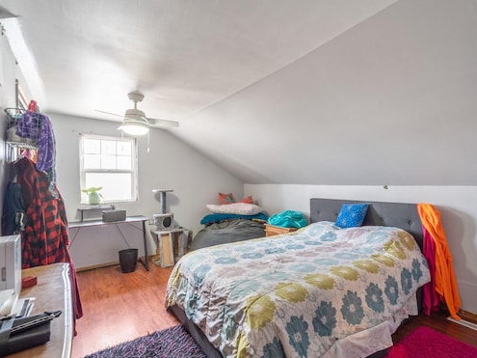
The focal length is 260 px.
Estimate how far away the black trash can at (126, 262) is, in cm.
376.6
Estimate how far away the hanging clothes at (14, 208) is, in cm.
156.5
